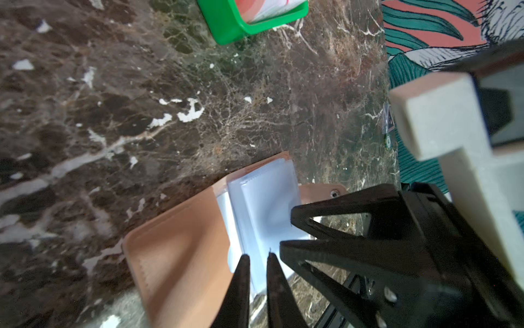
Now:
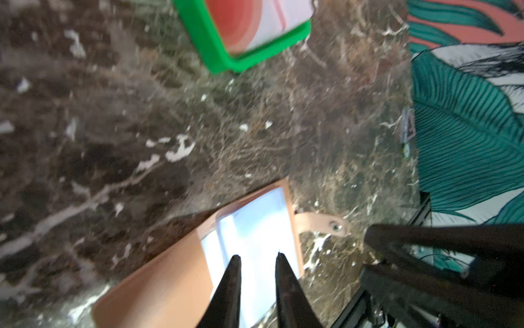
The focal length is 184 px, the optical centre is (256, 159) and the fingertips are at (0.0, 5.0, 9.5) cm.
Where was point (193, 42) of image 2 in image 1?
[202, 13]
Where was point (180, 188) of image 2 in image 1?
[191, 149]
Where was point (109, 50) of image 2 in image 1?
[126, 7]
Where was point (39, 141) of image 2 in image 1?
[57, 84]
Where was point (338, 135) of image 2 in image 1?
[329, 119]
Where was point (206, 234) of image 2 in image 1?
[220, 193]
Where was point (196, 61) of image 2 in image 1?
[205, 31]
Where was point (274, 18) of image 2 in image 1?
out of view
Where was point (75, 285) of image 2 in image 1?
[90, 234]
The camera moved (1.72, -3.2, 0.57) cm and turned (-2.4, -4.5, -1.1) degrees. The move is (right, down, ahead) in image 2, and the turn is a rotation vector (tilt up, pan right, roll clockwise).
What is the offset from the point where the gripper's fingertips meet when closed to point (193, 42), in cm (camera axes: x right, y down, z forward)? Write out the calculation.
Same point in image 1: (202, 13)
Lens distortion: small
Without the rotation = (202, 13) rotated by (2.4, 4.5, 1.1) degrees = (219, 2)
Disparity in y = 2 − 42 = -40 px
Pixels from centre = 2 − 159 = -157 px
Depth = (focal length × move down − pixels from centre × move ahead) / disparity = (184 × (-3.2) − (-157) × 0.57) / (-40) = (-588.8 − (-89.49)) / (-40) = -499.31 / (-40) = 12.5 cm
Right of the camera ≈ -4.3 cm
Down from the camera ≈ -7.4 cm
Offset = (right, down, depth) − fingertips = (-4.3, -7.4, 12.5) − (0.0, 5.0, 9.5) = (-4.3, -12.4, 3.0) cm
Would the fingertips close on that exact spot? no
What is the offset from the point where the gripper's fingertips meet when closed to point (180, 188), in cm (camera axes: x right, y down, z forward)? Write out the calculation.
Same point in image 1: (191, 149)
Lens distortion: small
Without the rotation = (191, 149) rotated by (2.4, 4.5, 1.1) degrees = (207, 140)
Disparity in y = 140 − 188 = -48 px
Pixels from centre = 140 − 159 = -19 px
Depth = (focal length × move down − pixels from centre × move ahead) / disparity = (184 × (-3.2) − (-19) × 0.57) / (-48) = (-588.8 − (-10.83)) / (-48) = -577.97 / (-48) = 12.0 cm
Right of the camera = (x − centre x) × depth / focal length = (180 − 256) × 12.0 / 184 = -5.0 cm
Down from the camera = (y − centre y) × depth / focal length = (188 − 159) × 12.0 / 184 = 1.9 cm
Offset = (right, down, depth) − fingertips = (-5.0, 1.9, 12.0) − (0.0, 5.0, 9.5) = (-5.0, -3.1, 2.5) cm
Would the fingertips close on that exact spot? no
